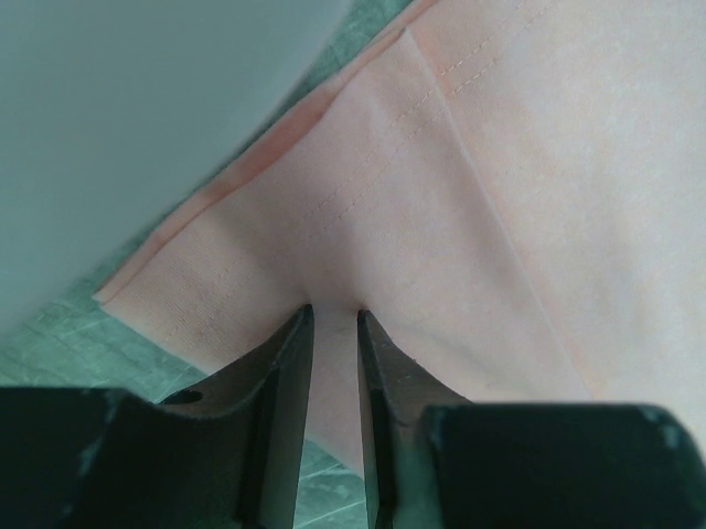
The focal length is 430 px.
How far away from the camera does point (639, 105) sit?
0.494ft

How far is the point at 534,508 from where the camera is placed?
29 millimetres

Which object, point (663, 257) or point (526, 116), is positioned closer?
point (526, 116)

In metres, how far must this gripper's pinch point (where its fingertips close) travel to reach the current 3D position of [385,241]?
0.032

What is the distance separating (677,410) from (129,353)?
0.275 meters

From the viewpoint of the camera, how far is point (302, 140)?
0.129 metres

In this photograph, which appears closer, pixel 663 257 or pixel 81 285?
pixel 81 285

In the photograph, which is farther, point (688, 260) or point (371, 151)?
point (688, 260)

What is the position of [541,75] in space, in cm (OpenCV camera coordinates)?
(6.1, -6.2, 13.8)

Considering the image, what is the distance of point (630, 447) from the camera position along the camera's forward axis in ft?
0.104

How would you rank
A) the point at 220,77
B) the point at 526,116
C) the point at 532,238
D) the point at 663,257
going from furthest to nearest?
1. the point at 663,257
2. the point at 532,238
3. the point at 526,116
4. the point at 220,77

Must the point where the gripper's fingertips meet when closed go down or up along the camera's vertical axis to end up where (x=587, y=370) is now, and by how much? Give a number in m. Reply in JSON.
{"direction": "down", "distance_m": 0.031}

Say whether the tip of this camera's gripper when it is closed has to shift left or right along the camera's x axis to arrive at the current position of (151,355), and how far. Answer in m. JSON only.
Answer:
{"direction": "left", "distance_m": 0.062}

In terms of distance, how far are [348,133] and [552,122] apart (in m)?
0.071

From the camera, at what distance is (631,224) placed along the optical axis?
6.78 inches

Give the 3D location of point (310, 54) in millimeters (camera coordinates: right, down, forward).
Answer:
(-11, -59, 119)

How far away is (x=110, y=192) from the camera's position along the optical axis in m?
0.122

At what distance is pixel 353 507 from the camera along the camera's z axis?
0.233ft

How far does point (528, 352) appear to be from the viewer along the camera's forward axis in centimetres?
18.8

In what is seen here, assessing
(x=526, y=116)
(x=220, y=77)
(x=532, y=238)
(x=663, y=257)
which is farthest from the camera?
(x=663, y=257)

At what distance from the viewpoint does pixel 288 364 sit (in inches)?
3.84

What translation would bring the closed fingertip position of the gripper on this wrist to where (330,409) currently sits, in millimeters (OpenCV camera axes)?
(-2, 39, 23)

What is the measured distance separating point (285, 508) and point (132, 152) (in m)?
0.099

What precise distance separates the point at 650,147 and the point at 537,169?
0.156 ft

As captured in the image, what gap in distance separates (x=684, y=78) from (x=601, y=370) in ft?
0.422

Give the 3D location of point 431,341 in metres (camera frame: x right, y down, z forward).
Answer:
(0.032, 0.030, 0.173)
